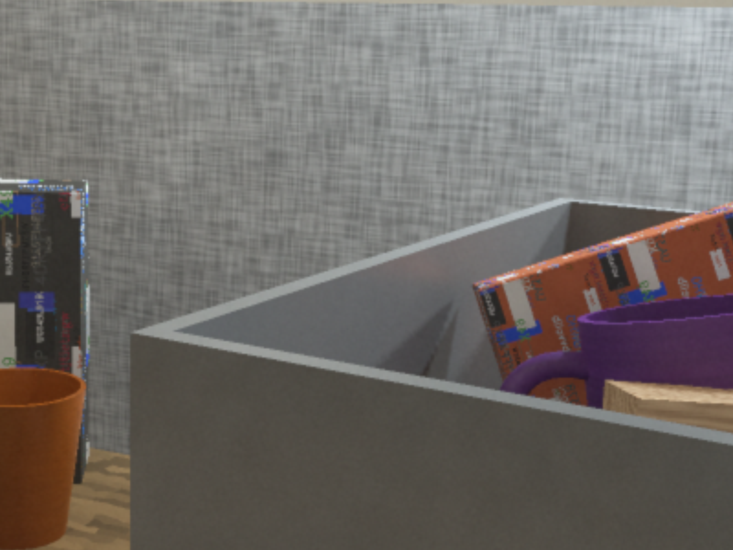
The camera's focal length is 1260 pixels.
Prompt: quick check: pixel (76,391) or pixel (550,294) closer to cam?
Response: pixel (550,294)

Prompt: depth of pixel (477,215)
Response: 1.164m

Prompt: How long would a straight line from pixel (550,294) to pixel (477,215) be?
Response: 0.643m

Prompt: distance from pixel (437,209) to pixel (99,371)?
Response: 0.420m

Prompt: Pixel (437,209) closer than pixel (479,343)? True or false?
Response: false

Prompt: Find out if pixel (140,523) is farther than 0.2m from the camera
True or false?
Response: true

